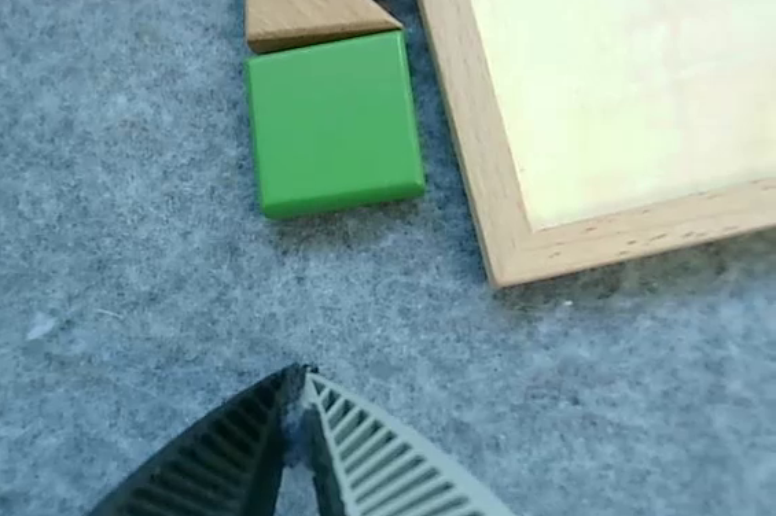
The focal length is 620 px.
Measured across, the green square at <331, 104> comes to 3 cm.
